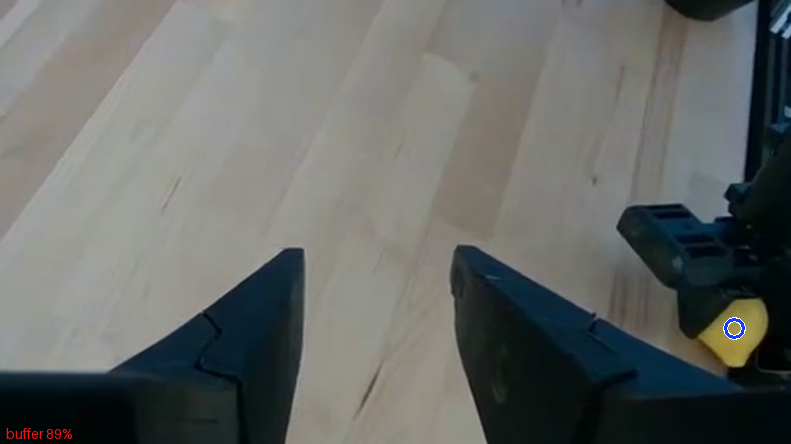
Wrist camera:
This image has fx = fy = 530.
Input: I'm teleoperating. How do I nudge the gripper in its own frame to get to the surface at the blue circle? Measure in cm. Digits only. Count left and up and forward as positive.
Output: -25.9, -14.9, +19.2
